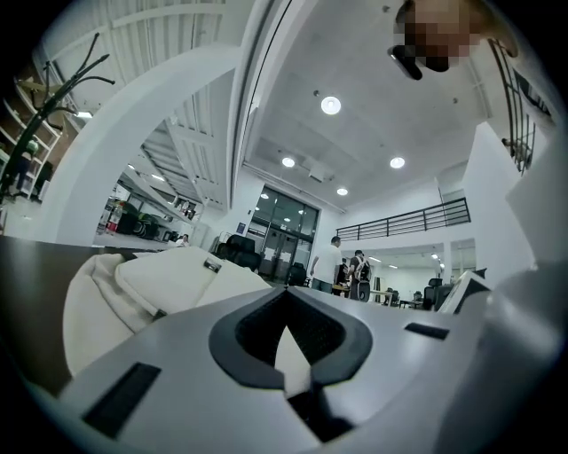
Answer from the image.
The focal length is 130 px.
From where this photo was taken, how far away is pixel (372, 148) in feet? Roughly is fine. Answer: Roughly 14 feet from the viewpoint.
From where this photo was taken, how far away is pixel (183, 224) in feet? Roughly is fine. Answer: Roughly 15 feet from the viewpoint.
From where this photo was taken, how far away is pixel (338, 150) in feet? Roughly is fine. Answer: Roughly 16 feet from the viewpoint.
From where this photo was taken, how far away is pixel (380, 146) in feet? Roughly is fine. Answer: Roughly 13 feet from the viewpoint.
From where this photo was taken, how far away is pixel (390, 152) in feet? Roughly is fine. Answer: Roughly 13 feet from the viewpoint.
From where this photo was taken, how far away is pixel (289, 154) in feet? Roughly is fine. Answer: Roughly 19 feet from the viewpoint.
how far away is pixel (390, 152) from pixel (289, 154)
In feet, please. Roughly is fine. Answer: Roughly 14 feet.
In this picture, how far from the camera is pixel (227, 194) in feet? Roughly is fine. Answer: Roughly 12 feet from the viewpoint.
